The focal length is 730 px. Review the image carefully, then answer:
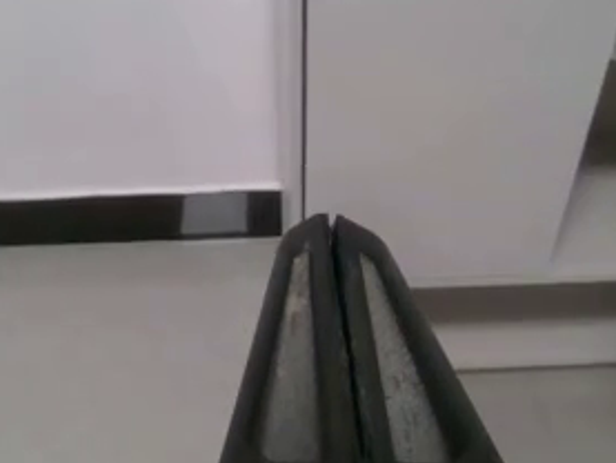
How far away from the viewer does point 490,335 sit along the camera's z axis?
77.7cm

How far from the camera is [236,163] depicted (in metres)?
0.86

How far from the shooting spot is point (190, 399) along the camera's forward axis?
0.72m

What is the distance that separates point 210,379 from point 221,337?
0.06 m

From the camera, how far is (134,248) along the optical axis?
0.87m

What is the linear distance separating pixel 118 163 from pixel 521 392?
1.679 feet

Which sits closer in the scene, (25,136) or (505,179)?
(505,179)

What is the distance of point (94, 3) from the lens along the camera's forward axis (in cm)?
73.5

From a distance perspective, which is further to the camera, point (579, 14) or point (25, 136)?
point (25, 136)

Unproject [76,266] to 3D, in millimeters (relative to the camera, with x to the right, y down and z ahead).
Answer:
(-277, 41, 848)

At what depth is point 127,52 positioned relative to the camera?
2.516ft

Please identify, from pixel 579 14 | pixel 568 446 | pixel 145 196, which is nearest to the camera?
pixel 579 14

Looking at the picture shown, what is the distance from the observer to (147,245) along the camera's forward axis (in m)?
0.88

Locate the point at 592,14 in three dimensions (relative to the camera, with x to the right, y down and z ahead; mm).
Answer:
(200, -153, 533)

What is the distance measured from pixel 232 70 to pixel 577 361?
482mm

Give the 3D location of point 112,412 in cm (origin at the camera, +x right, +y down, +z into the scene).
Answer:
(-19.6, 18.0, 70.2)

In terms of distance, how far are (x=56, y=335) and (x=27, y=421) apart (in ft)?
0.37

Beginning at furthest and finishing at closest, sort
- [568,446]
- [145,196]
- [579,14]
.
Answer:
[145,196] > [568,446] > [579,14]

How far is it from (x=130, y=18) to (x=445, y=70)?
363 millimetres

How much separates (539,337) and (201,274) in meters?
0.38

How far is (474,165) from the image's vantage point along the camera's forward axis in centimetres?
59.8

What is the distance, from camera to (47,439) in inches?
26.66
